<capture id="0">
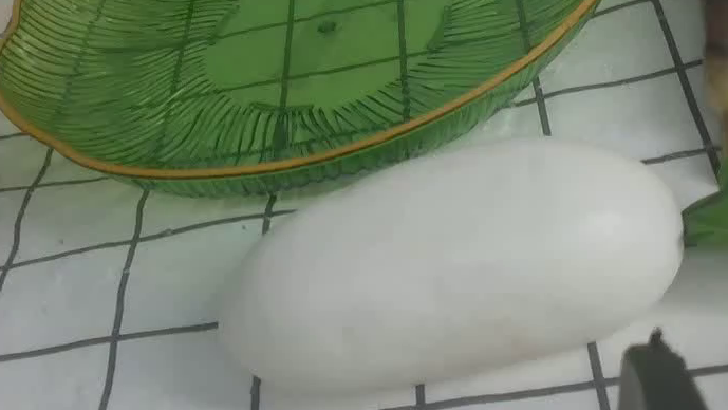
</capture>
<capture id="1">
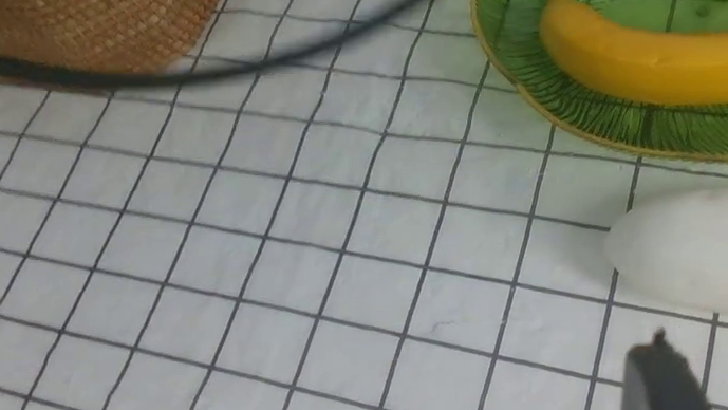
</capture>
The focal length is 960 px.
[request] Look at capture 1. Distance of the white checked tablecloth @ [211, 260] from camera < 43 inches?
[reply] Yes
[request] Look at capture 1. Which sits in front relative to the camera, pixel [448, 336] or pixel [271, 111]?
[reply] pixel [448, 336]
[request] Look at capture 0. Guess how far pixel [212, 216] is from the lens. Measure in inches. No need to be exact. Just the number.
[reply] 13
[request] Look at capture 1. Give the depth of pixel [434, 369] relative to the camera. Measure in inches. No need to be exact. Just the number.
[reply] 19
